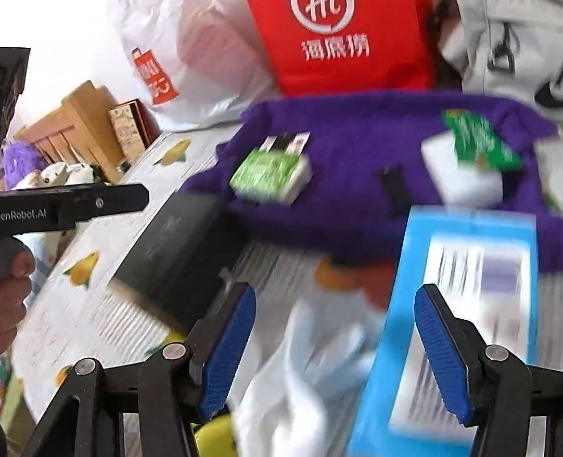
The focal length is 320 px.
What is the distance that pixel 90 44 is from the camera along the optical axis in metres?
0.721

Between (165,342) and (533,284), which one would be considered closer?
(533,284)

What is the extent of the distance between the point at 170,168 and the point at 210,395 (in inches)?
18.02

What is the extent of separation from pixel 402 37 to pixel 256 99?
24.4cm

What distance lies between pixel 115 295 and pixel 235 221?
188 millimetres

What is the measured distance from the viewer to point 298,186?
32.5cm

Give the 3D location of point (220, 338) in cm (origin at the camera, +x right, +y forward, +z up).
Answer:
(-1.8, 8.8, -3.2)

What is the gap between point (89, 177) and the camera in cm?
113.0

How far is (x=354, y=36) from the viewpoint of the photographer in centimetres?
33.4

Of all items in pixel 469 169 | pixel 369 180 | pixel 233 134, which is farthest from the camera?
pixel 233 134

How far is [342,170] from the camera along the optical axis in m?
0.331

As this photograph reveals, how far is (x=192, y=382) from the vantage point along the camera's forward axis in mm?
75

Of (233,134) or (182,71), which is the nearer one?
(182,71)

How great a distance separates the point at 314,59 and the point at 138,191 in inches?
12.39

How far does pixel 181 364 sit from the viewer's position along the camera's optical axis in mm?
77

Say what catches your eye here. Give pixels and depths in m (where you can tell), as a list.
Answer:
- wooden shelf (79,124): 0.853 m
- pale crumpled cloth (308,394)
- white sponge (464,171): 0.228 m
- green tissue pack (272,173): 0.320 m
- blue box (478,287): 0.150 m
- purple towel (355,186): 0.308 m

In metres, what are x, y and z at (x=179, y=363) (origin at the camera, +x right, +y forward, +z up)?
(-0.028, 0.077, -0.035)

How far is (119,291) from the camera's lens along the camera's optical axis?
252 millimetres
